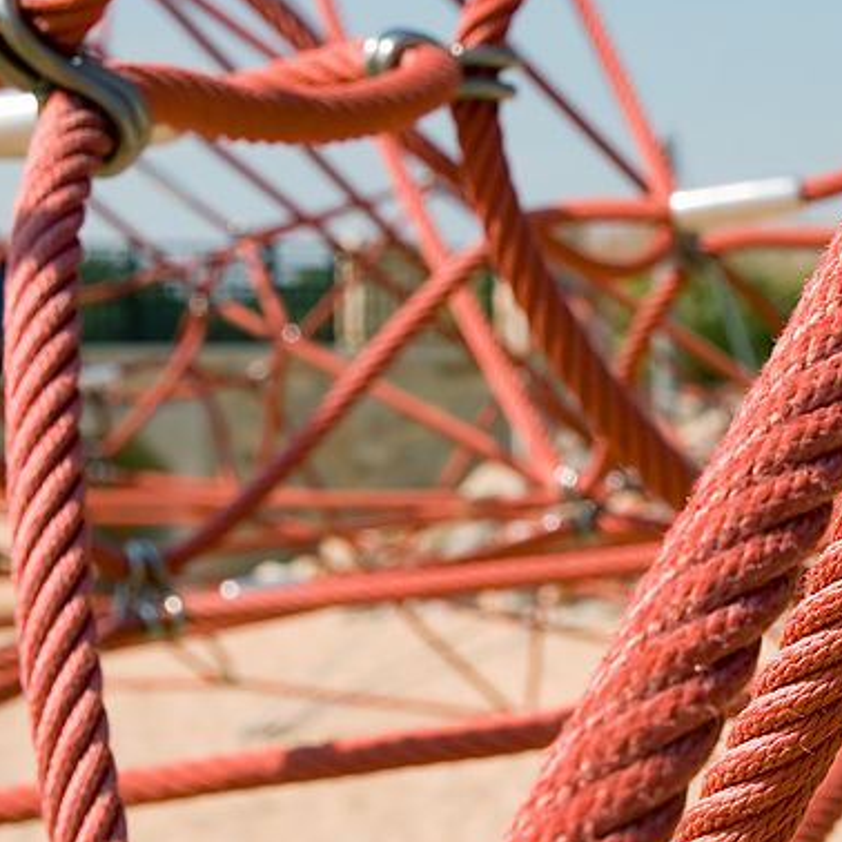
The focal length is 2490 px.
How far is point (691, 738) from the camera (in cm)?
45.3
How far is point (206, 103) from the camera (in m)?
0.656
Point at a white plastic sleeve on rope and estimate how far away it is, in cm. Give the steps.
Pixel: (733, 203)
Edges: (671, 212), (798, 192)
Size in the image = sqrt((798 - 671)^2 + (212 - 192)^2) = 129 px
True size ≈ 5.7 cm
Depth = focal length * true size / size in the image = 2490 * 5.7 / 129 = 110.0 cm
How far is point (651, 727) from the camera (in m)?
0.452
